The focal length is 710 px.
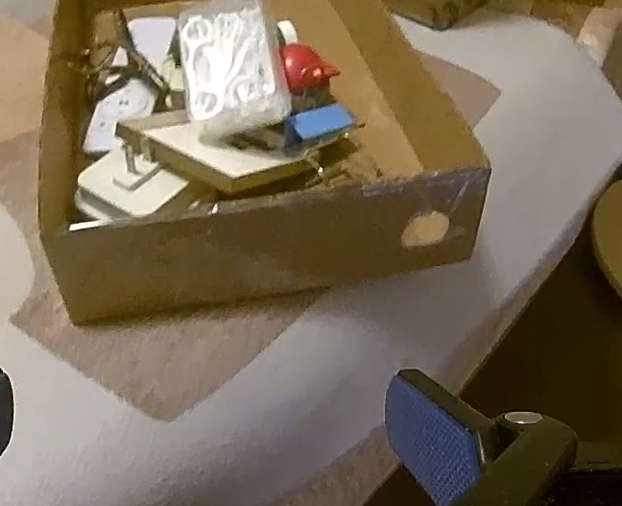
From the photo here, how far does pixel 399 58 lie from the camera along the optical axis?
430 millimetres

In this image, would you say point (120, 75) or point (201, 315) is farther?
point (120, 75)

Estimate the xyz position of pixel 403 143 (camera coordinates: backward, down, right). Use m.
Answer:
(-0.443, -0.067, 0.059)

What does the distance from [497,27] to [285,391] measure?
1.206ft

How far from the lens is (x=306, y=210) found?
0.322 metres

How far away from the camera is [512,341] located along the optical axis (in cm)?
93.7

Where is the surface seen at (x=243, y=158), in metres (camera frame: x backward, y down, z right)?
(-0.392, -0.052, -0.037)

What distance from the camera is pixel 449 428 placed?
0.105 m

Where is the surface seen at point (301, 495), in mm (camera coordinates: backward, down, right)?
(-342, 120, -2)

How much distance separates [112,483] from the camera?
0.293m

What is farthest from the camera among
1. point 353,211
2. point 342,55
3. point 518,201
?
point 342,55

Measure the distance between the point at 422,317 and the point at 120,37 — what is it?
1.074 feet

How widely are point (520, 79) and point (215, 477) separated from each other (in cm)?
35.8

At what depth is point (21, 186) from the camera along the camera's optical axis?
0.416m

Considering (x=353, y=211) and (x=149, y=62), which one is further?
(x=149, y=62)

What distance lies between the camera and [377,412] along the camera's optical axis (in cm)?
36.5

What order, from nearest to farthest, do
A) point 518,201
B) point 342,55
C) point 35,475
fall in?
1. point 35,475
2. point 518,201
3. point 342,55

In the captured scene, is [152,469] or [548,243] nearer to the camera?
[152,469]

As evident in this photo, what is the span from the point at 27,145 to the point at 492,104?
318 millimetres

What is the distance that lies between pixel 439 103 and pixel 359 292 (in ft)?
0.364

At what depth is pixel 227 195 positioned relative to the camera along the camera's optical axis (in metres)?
0.390

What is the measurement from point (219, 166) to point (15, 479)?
19.4 centimetres

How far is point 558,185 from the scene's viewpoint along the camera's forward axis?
48.0 centimetres
